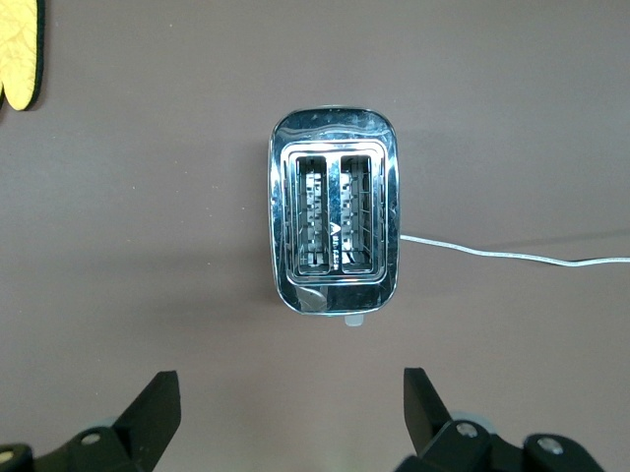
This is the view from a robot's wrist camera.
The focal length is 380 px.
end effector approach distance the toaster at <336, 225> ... 300 millimeters
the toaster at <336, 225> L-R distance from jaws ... Right by 36 millimeters
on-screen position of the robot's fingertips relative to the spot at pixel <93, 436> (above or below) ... Above
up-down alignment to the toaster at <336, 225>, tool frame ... Up by 40 millimeters
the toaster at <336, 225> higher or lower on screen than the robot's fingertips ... Higher
